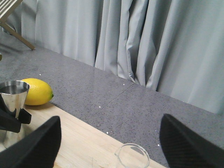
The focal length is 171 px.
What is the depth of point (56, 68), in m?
0.678
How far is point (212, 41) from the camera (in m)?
0.499
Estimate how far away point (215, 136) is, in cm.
45.4
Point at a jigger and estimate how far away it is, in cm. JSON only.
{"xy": [12, 96], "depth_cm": 26.5}
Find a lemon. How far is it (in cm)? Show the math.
Location: (35, 91)
Opposite edges: (35, 78), (40, 105)
Size in the image = √((40 − 35)² + (105 − 78)²) = 27 px
Real size ≈ 6.4 cm
Depth = focal length × real size / size in the image = 171 × 6.4 / 27 = 40.5 cm
